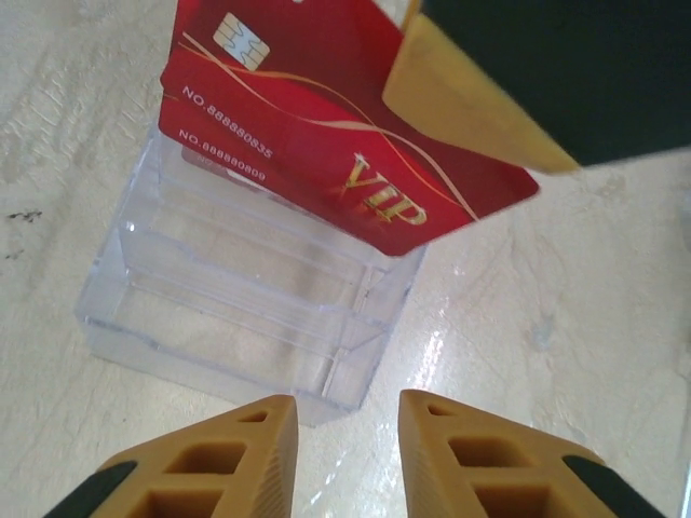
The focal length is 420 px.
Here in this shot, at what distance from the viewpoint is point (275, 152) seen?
115 millimetres

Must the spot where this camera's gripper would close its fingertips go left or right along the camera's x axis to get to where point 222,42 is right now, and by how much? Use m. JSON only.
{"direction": "left", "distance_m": 0.027}

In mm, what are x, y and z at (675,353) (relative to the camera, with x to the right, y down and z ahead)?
(206, 60, 256)

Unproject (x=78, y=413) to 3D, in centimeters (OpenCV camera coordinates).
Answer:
(-10.7, 6.4, 16.9)

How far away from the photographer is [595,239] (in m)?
0.249

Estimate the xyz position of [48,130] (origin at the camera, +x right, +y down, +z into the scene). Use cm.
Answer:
(-12.5, -5.4, 17.8)

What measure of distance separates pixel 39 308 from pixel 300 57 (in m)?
0.153

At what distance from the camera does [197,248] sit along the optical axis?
0.188 meters

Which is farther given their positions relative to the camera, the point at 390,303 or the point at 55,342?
the point at 390,303

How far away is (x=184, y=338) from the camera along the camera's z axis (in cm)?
18.3

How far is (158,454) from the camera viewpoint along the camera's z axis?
0.067 m

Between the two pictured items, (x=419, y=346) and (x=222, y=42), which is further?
(x=419, y=346)

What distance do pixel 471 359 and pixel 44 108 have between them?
0.231 m

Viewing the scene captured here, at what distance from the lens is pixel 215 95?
105 mm

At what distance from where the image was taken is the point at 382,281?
209 millimetres

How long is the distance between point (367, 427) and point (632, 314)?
176mm

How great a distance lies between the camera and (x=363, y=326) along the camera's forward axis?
0.205 meters

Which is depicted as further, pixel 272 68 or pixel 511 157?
pixel 272 68

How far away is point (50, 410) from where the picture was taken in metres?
0.167

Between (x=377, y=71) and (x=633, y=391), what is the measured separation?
25.5cm

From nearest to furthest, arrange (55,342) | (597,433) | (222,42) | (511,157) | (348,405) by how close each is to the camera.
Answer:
(511,157), (222,42), (55,342), (348,405), (597,433)

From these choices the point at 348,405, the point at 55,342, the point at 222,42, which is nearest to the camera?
the point at 222,42

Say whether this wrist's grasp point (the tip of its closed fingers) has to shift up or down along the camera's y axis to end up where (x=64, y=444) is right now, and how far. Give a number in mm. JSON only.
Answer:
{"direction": "down", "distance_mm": 41}

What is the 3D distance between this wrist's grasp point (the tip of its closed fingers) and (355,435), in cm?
11.6

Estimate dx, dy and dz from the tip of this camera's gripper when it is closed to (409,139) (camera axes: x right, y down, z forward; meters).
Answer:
(0.016, -0.062, 0.007)

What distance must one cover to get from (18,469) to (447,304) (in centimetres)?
19.8

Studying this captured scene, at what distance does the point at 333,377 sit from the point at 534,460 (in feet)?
0.466
